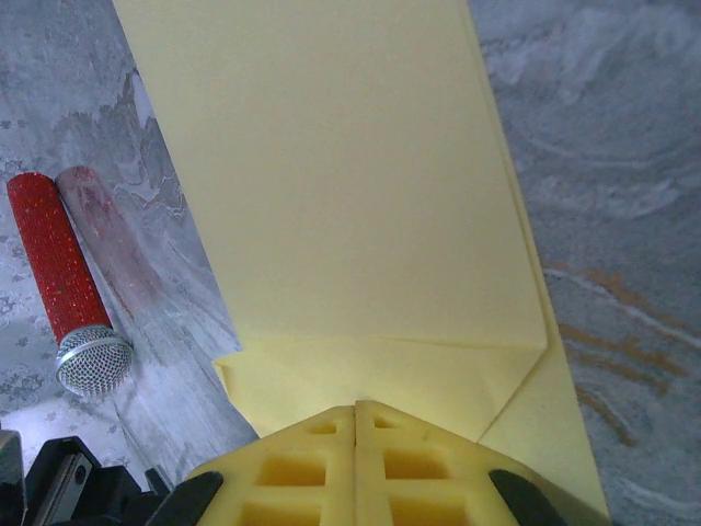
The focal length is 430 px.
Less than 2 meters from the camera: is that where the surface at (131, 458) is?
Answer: yes
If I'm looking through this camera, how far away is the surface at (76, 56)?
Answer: 0.206 meters
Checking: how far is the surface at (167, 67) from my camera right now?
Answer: 0.122 meters
